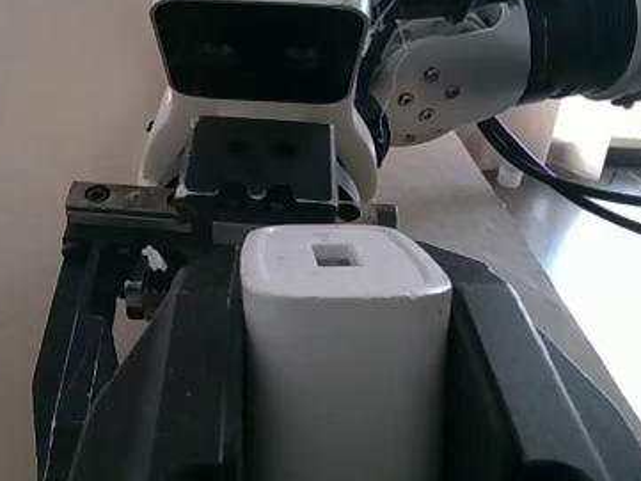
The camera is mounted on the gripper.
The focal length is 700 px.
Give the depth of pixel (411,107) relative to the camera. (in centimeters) 25.0 centimeters
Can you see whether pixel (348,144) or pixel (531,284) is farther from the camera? pixel (531,284)
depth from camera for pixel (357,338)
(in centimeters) 7.1 centimeters
